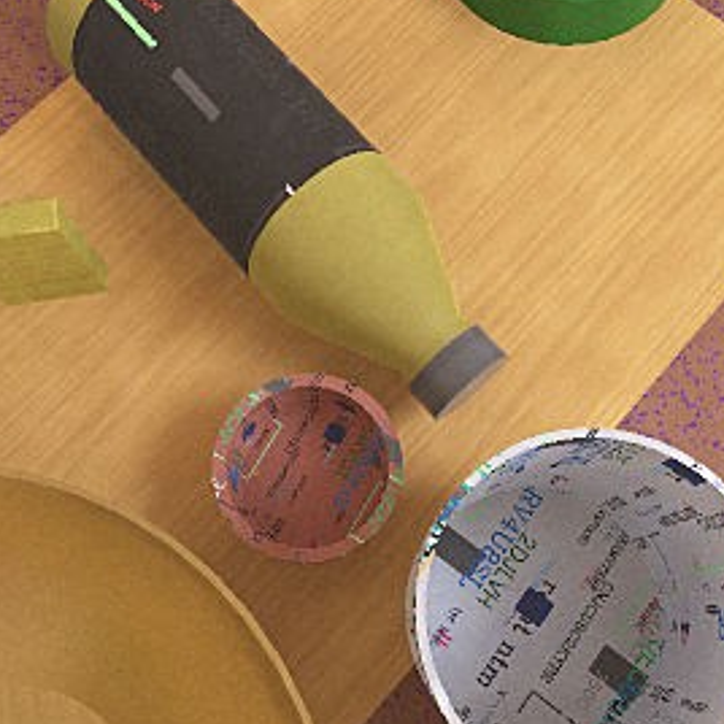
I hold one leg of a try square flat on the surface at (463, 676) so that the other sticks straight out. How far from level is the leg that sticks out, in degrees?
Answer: 90°
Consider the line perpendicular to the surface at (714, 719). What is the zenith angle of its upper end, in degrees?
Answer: 90°
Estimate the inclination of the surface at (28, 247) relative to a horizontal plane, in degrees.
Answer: 89°
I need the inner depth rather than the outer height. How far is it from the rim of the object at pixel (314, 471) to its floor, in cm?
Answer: 2 cm
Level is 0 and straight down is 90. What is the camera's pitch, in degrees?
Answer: 73°
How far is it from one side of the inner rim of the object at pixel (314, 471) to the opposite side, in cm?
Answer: 5 cm
